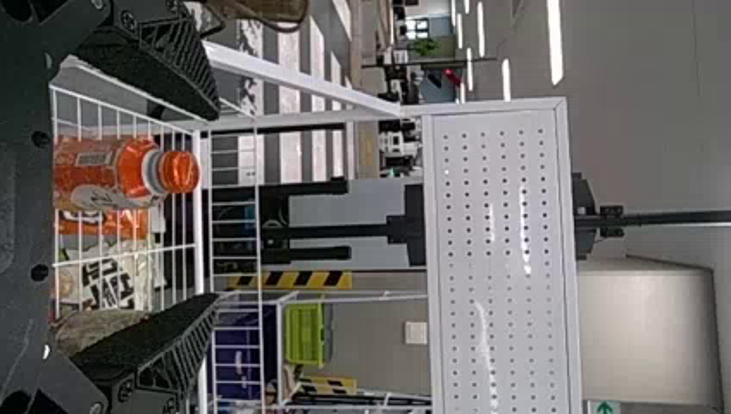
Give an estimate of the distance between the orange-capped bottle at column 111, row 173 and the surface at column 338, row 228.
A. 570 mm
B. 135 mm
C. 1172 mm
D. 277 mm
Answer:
C. 1172 mm
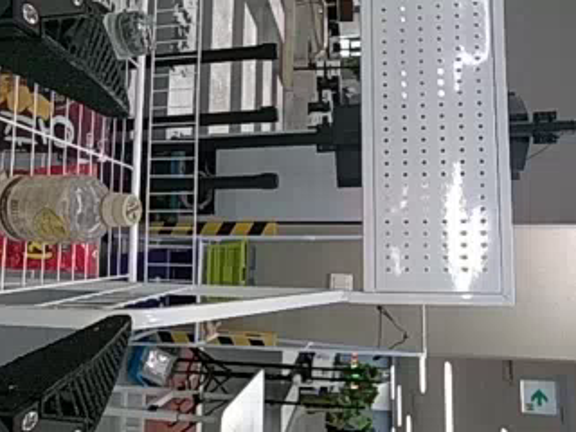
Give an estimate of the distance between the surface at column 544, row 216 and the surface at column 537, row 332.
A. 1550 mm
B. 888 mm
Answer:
B. 888 mm
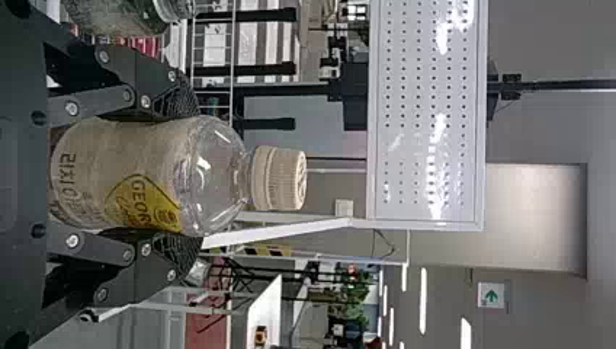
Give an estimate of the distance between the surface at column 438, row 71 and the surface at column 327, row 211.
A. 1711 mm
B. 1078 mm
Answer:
A. 1711 mm
